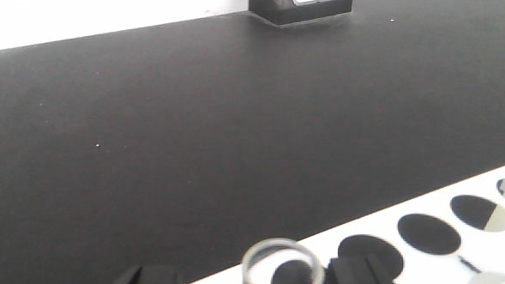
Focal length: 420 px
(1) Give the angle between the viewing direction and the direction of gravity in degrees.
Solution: 57
